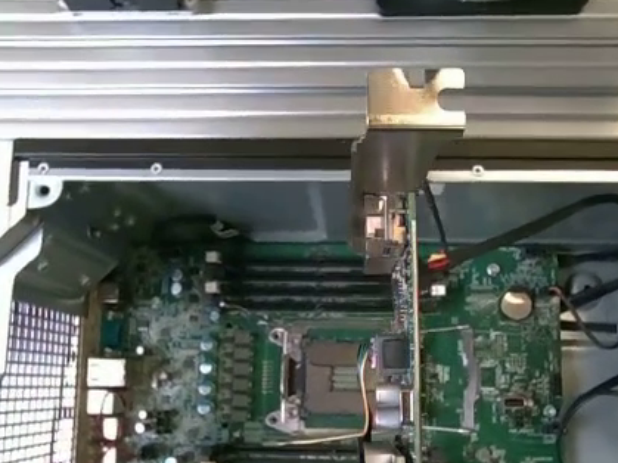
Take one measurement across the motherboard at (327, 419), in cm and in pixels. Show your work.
Actual span: about 28.9 cm
Edge pixels: (119, 430), (558, 407)
Span in pixels = sqrt((558 - 119)^2 + (430 - 407)^2) = 440 px
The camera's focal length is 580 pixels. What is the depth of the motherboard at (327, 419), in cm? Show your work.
Distance = focal length * actual span / span in pixels = 580 * 28.9 / 440 = 38.1 cm
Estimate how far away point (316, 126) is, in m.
0.43
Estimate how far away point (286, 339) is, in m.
0.39
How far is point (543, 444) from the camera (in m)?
0.38
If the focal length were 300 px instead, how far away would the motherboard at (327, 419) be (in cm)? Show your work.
Distance = focal length * actual span / span in pixels = 300 * 28.9 / 440 = 19.7 cm
